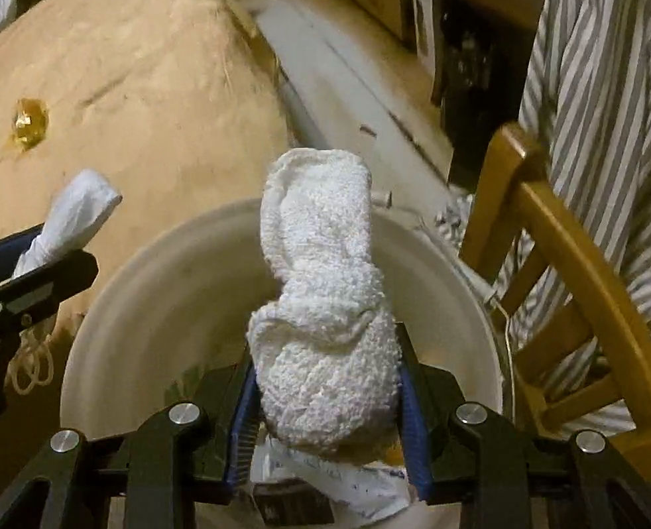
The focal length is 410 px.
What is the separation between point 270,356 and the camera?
0.327 ft

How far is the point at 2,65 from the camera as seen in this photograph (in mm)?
711

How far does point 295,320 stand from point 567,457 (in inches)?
2.78

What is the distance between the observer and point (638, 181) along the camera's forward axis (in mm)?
410

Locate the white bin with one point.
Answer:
(117, 311)

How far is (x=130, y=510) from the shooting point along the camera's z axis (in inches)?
2.14

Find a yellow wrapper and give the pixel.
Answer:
[29, 120]

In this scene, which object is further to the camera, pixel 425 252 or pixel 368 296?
pixel 425 252

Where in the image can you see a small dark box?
[293,507]

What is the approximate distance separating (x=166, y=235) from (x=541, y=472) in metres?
0.249

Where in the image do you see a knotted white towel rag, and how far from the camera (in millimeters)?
(323, 311), 98 millimeters

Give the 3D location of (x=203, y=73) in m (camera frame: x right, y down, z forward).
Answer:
(-0.134, -0.205, 0.395)

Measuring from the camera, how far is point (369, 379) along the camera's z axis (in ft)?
0.316

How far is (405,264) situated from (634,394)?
176 millimetres

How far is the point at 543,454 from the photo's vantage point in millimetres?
71

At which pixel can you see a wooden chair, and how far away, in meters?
(581, 278), 0.229 meters

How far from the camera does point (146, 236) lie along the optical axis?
0.306 metres

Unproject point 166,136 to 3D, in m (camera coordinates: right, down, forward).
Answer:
(-0.150, -0.118, 0.349)

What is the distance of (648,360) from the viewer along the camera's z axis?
0.184 meters

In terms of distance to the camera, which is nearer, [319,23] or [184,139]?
[184,139]

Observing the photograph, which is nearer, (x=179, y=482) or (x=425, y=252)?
(x=179, y=482)

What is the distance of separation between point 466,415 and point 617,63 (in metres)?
0.522
